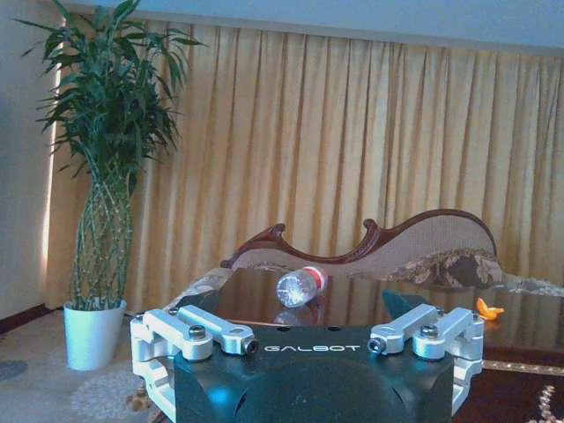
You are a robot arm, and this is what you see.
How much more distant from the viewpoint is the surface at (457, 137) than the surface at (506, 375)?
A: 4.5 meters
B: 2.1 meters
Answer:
B
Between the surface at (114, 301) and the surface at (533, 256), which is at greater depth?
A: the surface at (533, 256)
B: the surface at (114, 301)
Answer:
A
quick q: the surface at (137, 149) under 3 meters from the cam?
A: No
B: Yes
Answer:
B
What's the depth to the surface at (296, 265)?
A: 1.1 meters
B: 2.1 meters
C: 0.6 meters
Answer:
B
